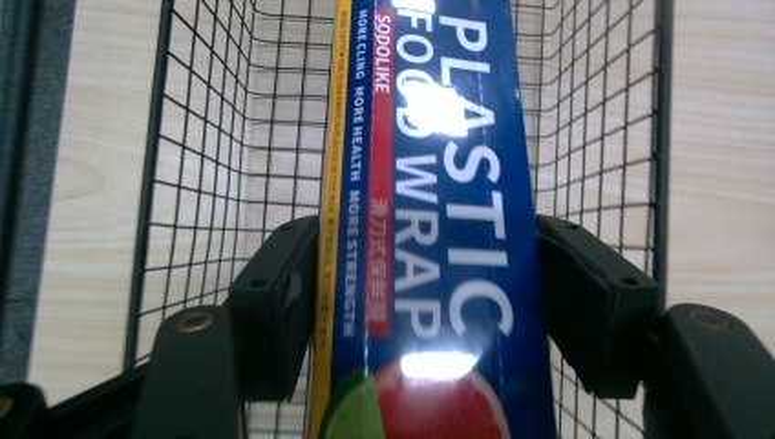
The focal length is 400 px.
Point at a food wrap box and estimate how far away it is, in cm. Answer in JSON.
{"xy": [432, 348], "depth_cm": 6.8}
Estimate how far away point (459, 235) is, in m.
0.077
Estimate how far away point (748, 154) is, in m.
0.196
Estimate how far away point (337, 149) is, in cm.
8.3
